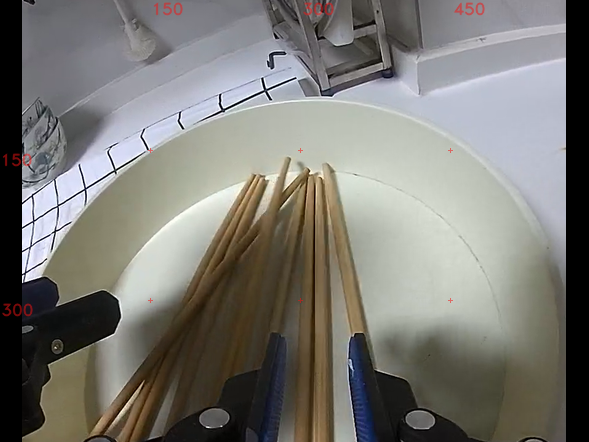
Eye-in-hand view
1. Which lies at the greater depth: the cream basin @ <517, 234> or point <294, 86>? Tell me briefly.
Probably point <294, 86>.
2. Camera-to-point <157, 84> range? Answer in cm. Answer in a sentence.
The depth is 52.4 centimetres.
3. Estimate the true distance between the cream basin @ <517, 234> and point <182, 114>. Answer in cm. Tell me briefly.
Estimated: 33.9 centimetres.
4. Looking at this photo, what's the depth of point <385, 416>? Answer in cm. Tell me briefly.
7.8 centimetres.
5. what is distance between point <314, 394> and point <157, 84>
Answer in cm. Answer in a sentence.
It's about 50.7 centimetres.
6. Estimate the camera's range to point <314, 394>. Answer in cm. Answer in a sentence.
The camera is 17.4 centimetres from point <314, 394>.
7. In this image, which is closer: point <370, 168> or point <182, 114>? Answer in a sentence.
That's point <370, 168>.
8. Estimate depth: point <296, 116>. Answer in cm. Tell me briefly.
Maybe 24.3 centimetres.
